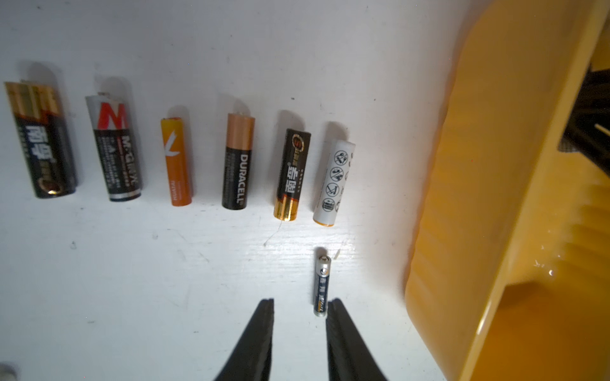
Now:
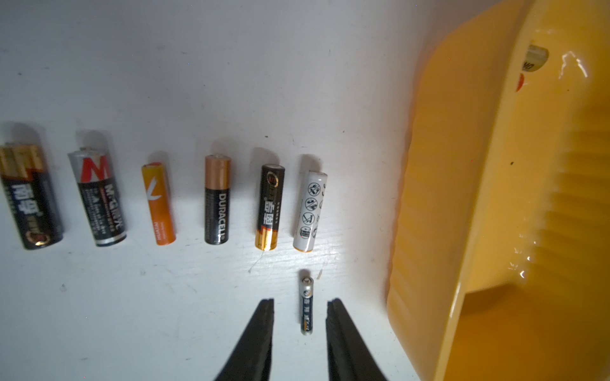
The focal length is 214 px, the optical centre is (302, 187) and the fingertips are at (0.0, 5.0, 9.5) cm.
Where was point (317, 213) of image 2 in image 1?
[342, 184]
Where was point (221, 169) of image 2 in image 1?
[245, 127]
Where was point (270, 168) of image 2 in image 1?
[296, 131]
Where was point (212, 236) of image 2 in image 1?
[230, 200]
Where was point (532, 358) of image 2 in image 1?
[558, 361]
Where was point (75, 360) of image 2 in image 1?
[81, 323]
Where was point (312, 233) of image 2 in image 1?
[335, 206]
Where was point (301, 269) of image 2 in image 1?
[318, 247]
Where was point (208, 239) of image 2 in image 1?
[226, 203]
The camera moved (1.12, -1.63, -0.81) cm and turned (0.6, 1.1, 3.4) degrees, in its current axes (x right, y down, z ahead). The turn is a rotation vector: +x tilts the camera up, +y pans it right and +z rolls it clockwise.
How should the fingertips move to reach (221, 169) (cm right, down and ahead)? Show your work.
Match in image 1: (245, 127)
Lens distortion: small
Corrected for the turn = (245, 127) rotated by (-0.6, -1.1, -3.4) degrees = (237, 133)
Shift in y = 133 − 169 = -36 px
Pixels from centre = 133 − 187 = -54 px
Depth = (focal length × move down − pixels from centre × move ahead) / shift = (214 × (-1.63) − (-54) × (-0.81)) / (-36) = (-348.82 − 43.74) / (-36) = -392.56 / (-36) = 10.9 cm
Right of the camera = (x − centre x) × depth / focal length = (221 − 302) × 10.9 / 214 = -4.1 cm
Down from the camera = (y − centre y) × depth / focal length = (169 − 187) × 10.9 / 214 = -0.9 cm
Offset = (right, down, depth) − fingertips = (-4.1, -0.9, 10.9) − (0.0, 5.0, 9.5) = (-4.1, -5.9, 1.4) cm
Between the fingers? no
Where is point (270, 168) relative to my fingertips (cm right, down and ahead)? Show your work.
Match in image 1: (296, 131)
Lens distortion: small
Corrected for the turn = (296, 131) rotated by (-0.6, -1.1, -3.4) degrees = (289, 134)
Shift in y = 134 − 168 = -34 px
Pixels from centre = 134 − 187 = -53 px
Depth = (focal length × move down − pixels from centre × move ahead) / shift = (214 × (-1.63) − (-53) × (-0.81)) / (-34) = (-348.82 − 42.93) / (-34) = -391.75 / (-34) = 11.5 cm
Right of the camera = (x − centre x) × depth / focal length = (270 − 302) × 11.5 / 214 = -1.7 cm
Down from the camera = (y − centre y) × depth / focal length = (168 − 187) × 11.5 / 214 = -1.0 cm
Offset = (right, down, depth) − fingertips = (-1.7, -1.0, 11.5) − (0.0, 5.0, 9.5) = (-1.7, -6.0, 2.0) cm
Between the fingers? no
